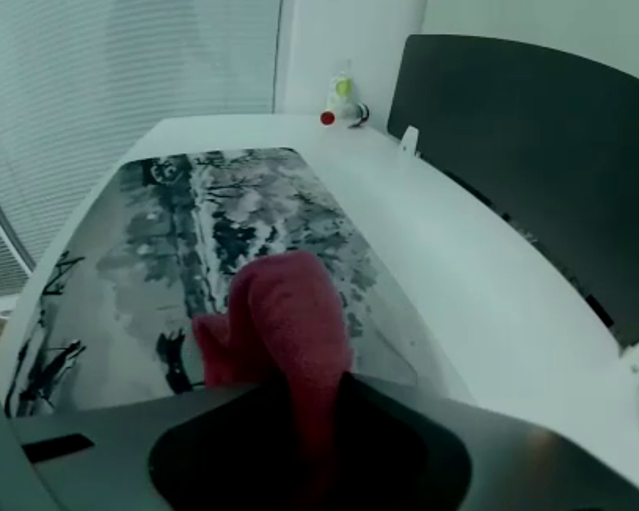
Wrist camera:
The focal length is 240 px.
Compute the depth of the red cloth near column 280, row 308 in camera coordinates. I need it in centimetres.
Its depth is about 11.2 cm.
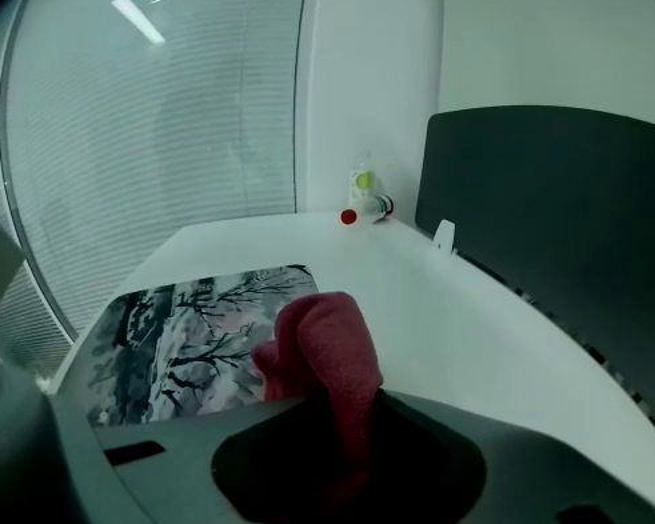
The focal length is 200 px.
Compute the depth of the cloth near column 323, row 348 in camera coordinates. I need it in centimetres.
Its depth is about 10.4 cm.
